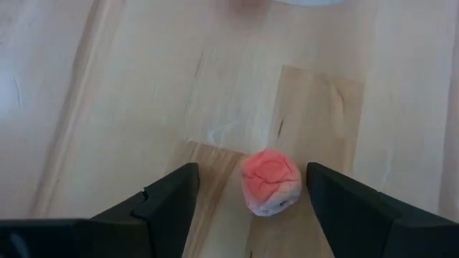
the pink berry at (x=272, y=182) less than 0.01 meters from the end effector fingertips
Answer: no
